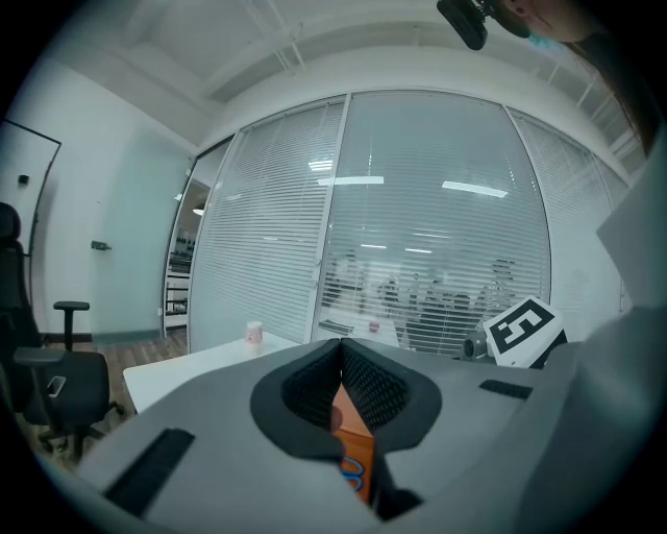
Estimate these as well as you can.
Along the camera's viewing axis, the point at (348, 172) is 704 mm out.
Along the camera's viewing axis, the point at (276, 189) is 831 mm out.
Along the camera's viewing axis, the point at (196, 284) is 962 mm out.
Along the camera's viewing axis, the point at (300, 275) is 706 mm out.
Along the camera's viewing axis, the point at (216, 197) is 1024 mm out.
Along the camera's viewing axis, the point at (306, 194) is 760 mm out.
